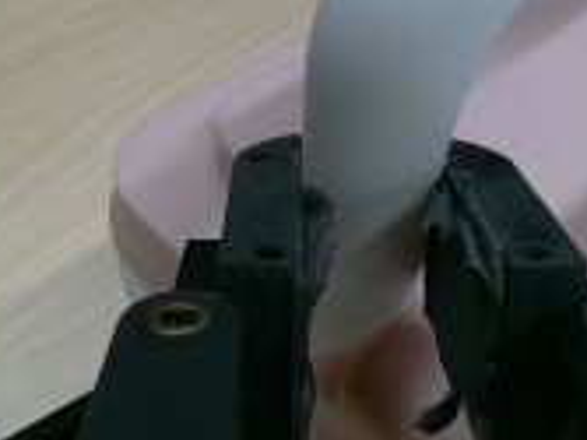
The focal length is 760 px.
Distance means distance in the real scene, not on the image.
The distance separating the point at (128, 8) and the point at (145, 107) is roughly 0.071 m.
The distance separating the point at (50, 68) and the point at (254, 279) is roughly 0.324 m.
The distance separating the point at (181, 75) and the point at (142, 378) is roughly 0.326 m.
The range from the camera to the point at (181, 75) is 0.377 m.
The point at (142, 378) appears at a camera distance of 0.065 m.
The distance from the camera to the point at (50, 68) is 0.369 m.
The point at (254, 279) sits 0.077 m from the camera.
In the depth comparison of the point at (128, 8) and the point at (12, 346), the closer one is the point at (12, 346).
